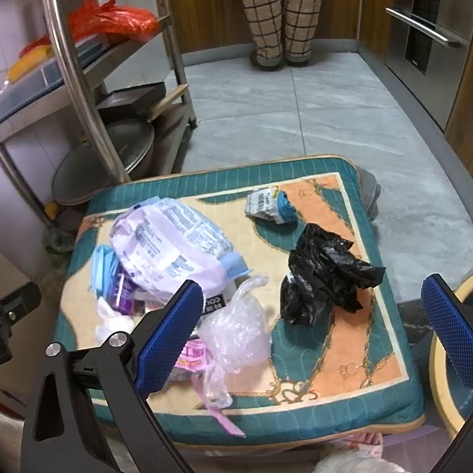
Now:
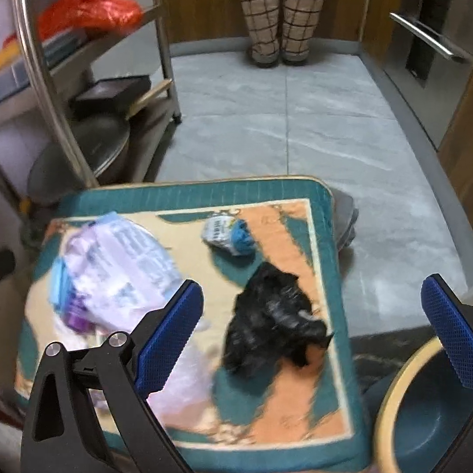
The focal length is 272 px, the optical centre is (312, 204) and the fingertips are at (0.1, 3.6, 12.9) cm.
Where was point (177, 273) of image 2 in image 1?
[228, 241]
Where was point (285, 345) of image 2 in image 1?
[338, 293]
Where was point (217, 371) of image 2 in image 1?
[273, 330]
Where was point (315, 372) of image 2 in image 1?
[367, 319]
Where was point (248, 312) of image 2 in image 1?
[303, 263]
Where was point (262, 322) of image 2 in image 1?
[317, 271]
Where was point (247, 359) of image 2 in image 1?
[304, 309]
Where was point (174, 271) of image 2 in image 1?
[226, 240]
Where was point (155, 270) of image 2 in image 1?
[206, 240]
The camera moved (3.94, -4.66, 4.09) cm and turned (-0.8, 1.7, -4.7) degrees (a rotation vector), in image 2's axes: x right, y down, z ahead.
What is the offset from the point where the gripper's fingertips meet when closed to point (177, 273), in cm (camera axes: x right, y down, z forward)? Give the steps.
Match in image 1: (228, 241)
Lens distortion: too large to triangulate
Estimated depth ≈ 27.4 cm
Right of the camera ≈ -15.3 cm
Down from the camera ≈ 7.7 cm
Offset = (right, down, depth) - fingertips = (-15.3, 7.7, 27.4) - (0.1, 3.6, 12.9) = (-15.4, 4.1, 14.5) cm
Would closing now pinch that exact spot? no
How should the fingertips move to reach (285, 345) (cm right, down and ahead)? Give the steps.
Match in image 1: (338, 293)
Lens distortion: too large to triangulate
Estimated depth ≈ 23.2 cm
Right of the camera ≈ -2.6 cm
Down from the camera ≈ 13.3 cm
Offset = (right, down, depth) - fingertips = (-2.6, 13.3, 23.2) - (0.1, 3.6, 12.9) = (-2.7, 9.7, 10.3) cm
Would closing now pinch that exact spot? no
